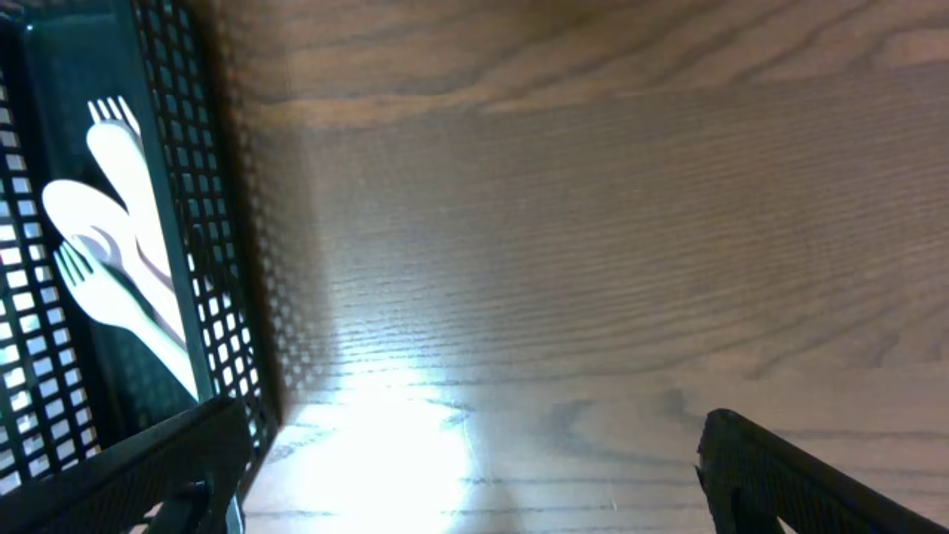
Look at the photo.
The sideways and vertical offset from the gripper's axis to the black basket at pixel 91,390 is 22.6 centimetres to the left and 11.4 centimetres down.
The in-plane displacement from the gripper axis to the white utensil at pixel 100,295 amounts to 20.3 centimetres to the left and 5.3 centimetres down.
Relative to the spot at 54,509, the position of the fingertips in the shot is higher.
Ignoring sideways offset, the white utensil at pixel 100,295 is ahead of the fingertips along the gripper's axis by 15.7 centimetres.
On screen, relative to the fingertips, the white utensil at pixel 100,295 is higher.
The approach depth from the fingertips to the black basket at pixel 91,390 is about 15.2 centimetres.
